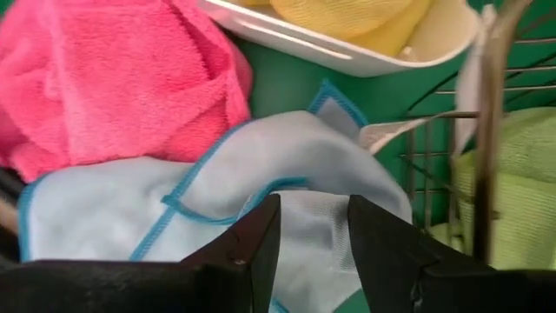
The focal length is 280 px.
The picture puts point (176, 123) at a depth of 16.8 cm.
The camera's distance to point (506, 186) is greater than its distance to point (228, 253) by 9.2 cm.
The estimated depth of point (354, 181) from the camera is 12.9 cm.
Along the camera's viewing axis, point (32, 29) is 18.8 cm out.
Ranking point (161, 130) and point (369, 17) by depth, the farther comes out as point (161, 130).
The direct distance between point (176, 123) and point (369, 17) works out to 11.8 cm.
